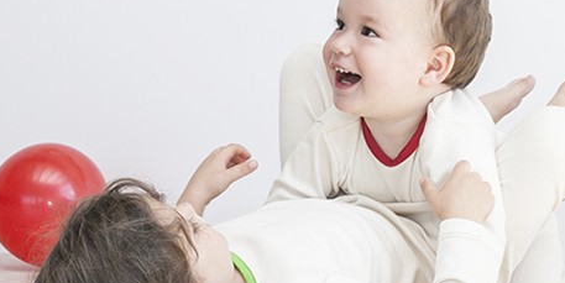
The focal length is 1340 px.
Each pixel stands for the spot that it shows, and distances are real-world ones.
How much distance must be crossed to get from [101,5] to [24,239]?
1.95ft

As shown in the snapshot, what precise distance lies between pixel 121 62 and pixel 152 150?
21 centimetres

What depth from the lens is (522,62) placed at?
107 inches

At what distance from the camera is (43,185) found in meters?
2.61

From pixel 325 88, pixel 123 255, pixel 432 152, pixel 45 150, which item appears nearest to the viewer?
pixel 123 255

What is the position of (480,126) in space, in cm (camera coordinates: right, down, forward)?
(26, -2, 178)

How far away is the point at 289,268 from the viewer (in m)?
1.54

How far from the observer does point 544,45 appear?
270cm

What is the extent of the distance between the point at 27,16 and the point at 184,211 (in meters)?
1.62

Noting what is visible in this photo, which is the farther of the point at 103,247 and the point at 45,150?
the point at 45,150

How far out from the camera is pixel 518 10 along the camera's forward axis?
2696 mm

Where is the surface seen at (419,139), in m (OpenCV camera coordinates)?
(0.18, 0.00, 1.80)

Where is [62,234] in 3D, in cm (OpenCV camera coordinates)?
(-24, 10, 146)

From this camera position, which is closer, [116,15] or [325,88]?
[325,88]

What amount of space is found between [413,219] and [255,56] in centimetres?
110

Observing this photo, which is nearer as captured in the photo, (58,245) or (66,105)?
(58,245)

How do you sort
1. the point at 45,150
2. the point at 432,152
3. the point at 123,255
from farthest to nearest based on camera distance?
the point at 45,150 → the point at 432,152 → the point at 123,255

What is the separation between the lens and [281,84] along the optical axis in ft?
6.89

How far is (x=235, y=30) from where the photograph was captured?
2.87 metres

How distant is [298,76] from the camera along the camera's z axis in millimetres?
2053

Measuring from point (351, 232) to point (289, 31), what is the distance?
120 cm

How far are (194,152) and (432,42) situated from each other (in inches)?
47.9

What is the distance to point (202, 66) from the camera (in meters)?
2.90
